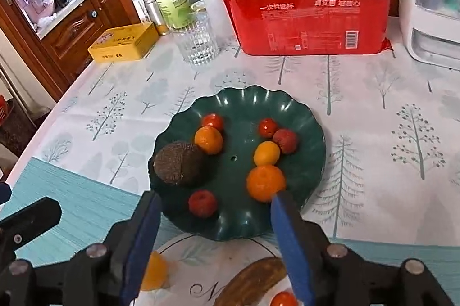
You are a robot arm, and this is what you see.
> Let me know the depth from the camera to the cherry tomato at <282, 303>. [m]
0.222 meters.
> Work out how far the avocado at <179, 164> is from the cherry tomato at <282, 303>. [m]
0.200 meters.
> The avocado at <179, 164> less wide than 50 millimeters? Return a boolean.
False
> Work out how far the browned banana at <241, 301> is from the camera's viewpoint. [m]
0.229 meters.
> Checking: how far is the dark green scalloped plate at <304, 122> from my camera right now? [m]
0.364 meters.
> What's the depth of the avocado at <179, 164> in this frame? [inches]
13.0 inches.
